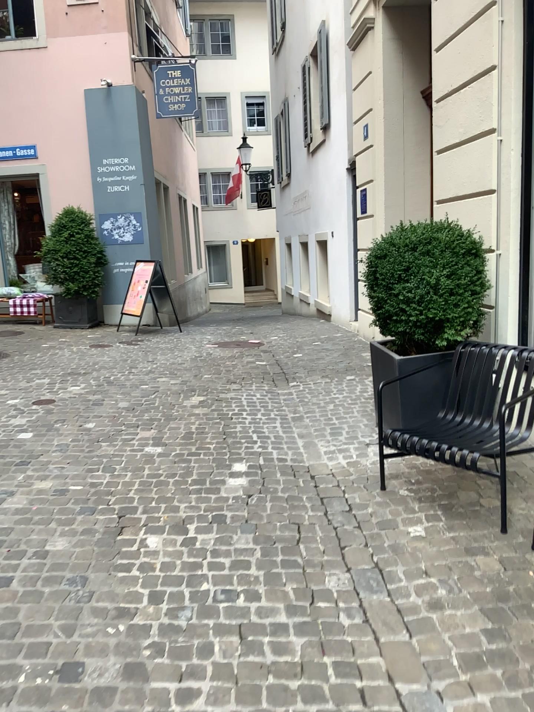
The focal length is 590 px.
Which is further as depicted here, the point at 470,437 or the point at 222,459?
the point at 222,459

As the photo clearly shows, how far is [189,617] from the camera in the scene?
223cm

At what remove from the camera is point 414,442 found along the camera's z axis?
138 inches

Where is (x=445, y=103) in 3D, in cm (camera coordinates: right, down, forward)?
(132, -181, 436)

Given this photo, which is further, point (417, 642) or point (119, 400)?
point (119, 400)

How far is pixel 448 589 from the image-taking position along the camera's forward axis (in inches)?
93.1

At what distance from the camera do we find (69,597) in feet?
7.64

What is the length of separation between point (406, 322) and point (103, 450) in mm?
2088

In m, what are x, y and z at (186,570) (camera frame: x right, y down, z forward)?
(-0.34, 0.95, 2.54)

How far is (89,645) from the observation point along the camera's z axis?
2.06 metres

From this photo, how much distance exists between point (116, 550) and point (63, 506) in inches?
21.9

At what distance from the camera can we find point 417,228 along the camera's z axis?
364 centimetres

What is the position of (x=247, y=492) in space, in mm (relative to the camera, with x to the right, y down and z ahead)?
(-101, 798, 3277)

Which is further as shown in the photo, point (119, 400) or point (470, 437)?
point (119, 400)

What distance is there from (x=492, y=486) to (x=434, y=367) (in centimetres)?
79

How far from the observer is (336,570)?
2545 millimetres

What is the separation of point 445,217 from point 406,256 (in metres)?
1.14

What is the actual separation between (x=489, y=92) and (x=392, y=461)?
242 centimetres

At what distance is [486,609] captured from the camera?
2.24 metres

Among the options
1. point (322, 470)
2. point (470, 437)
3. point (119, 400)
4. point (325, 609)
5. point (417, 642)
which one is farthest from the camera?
point (119, 400)

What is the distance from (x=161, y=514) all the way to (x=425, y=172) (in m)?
3.34

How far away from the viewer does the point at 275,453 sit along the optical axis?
12.5 ft

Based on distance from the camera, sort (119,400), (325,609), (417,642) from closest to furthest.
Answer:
(417,642), (325,609), (119,400)
